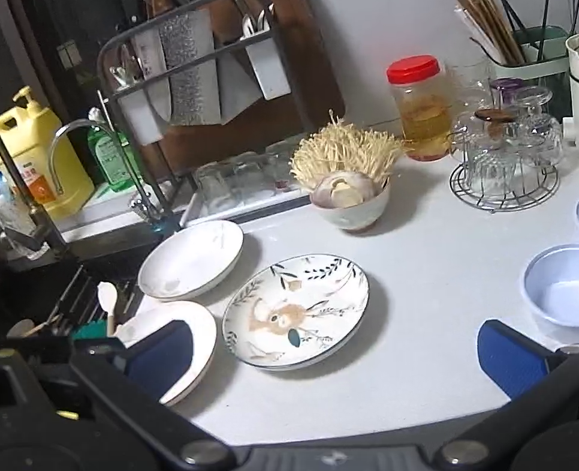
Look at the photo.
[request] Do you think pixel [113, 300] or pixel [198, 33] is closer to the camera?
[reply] Pixel [198, 33].
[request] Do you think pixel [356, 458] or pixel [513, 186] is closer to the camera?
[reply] Pixel [356, 458].
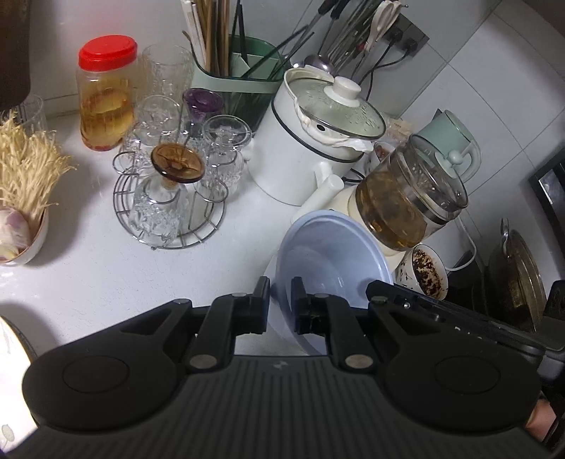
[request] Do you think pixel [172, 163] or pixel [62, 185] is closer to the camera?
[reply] Pixel [172, 163].
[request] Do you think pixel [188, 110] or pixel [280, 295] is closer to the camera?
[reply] Pixel [280, 295].
